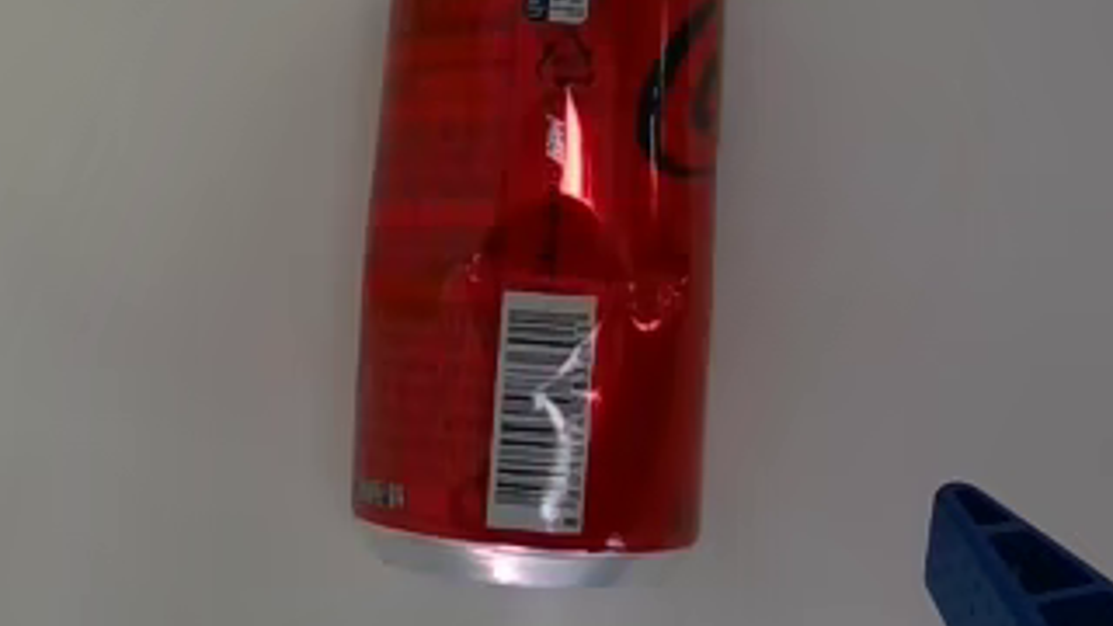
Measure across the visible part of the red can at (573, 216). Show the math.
Real span ≈ 5.0 cm
Opposite edges: (374, 206), (711, 223)
Apparent span = √((711 - 374)² + (223 - 206)²) = 337 px
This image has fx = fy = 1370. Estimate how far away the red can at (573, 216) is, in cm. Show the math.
Distance from the camera = focal length × real span / apparent span = 1370 × 5.0 / 337 = 20.3 cm
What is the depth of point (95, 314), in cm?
25.2
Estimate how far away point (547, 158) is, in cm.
19.2
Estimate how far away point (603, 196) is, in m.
0.192
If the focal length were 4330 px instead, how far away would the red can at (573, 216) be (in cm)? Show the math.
Distance from the camera = focal length × real span / apparent span = 4330 × 5.0 / 337 = 64.2 cm
